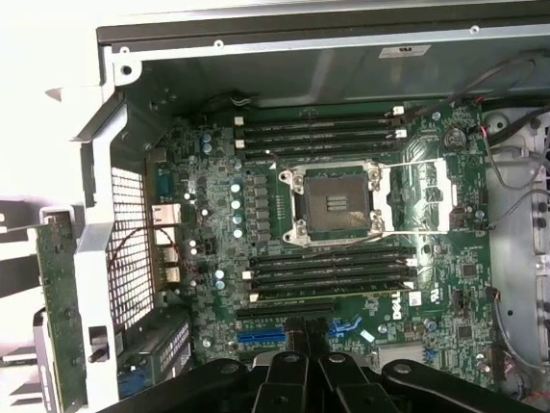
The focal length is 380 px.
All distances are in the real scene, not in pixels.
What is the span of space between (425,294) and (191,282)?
0.217 meters

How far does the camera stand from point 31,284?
1.128 ft

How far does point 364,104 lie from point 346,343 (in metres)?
0.222

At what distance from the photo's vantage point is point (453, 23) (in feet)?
0.669

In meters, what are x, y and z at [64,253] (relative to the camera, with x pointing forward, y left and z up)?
(0.318, 0.175, -0.039)

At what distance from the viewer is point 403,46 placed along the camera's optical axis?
0.769ft

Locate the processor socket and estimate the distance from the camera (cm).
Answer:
[333, 201], 34.8 cm

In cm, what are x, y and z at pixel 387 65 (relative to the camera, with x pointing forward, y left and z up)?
(26.9, -8.1, 10.0)

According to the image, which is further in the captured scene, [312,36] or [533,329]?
[533,329]

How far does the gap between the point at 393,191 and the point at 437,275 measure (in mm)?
90

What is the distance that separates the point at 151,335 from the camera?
0.897 ft

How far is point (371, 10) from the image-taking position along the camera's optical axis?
0.659ft

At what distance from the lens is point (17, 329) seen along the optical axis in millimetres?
365

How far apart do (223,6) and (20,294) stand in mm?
332

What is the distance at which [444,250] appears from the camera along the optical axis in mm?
349

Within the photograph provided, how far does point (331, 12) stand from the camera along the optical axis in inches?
7.92

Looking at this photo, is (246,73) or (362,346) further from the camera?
(362,346)

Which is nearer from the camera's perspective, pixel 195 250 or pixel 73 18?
pixel 73 18
